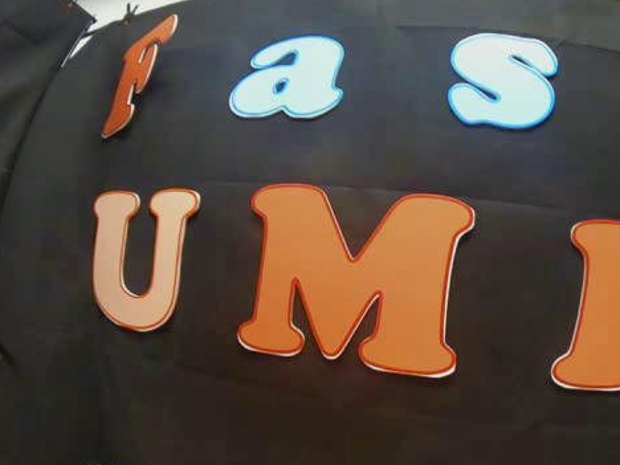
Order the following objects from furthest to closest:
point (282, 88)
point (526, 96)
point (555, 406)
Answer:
1. point (282, 88)
2. point (526, 96)
3. point (555, 406)

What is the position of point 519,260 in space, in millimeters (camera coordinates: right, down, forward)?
(317, 41, 589)

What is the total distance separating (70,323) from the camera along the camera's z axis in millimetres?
788

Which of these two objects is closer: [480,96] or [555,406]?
[555,406]

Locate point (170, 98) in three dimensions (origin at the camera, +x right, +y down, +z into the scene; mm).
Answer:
(-313, -335, 853)

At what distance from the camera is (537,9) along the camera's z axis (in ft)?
2.305

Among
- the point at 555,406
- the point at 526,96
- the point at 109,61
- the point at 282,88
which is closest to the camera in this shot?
the point at 555,406

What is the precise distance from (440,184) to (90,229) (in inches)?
27.99

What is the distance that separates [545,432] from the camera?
522 mm

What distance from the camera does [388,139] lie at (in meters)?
0.697

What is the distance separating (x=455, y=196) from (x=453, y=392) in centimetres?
35.1

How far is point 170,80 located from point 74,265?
48.8 cm

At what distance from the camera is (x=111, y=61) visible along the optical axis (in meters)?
0.930

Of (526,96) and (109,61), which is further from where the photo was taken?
(109,61)

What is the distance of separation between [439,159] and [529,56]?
0.323 metres

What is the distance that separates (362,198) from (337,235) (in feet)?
0.260

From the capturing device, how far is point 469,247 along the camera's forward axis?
615mm

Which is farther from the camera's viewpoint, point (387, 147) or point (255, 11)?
point (255, 11)

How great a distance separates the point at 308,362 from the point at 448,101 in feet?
1.826

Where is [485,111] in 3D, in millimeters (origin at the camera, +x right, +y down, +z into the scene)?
(289, -249, 669)

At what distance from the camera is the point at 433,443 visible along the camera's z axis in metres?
0.572

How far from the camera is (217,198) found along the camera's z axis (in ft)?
2.486

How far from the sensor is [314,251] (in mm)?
680
